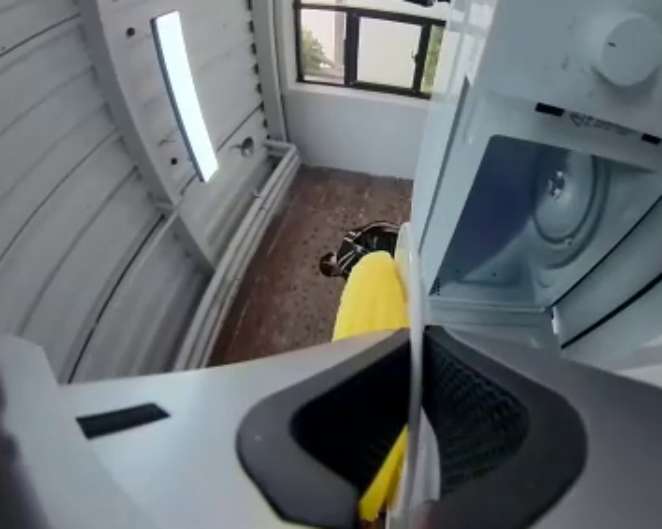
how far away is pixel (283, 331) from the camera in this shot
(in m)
2.87

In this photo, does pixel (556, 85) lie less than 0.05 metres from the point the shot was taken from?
Nope

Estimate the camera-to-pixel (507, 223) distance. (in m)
0.44

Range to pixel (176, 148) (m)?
2.26

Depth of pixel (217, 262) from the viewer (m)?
3.05

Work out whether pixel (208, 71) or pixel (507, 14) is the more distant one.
pixel (208, 71)

